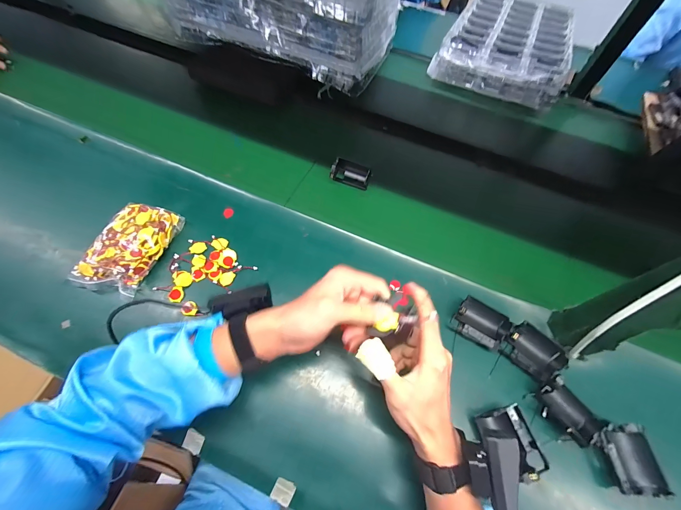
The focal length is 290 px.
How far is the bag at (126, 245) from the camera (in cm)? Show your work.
Endpoints: (156, 206), (95, 289)
Physical span ~ 15.7 cm
Span in the image = sqrt((156 - 95)**2 + (289 - 206)**2) = 103 px
Depth = focal length * physical span / span in the image = 290 * 15.7 / 103 = 44.2 cm
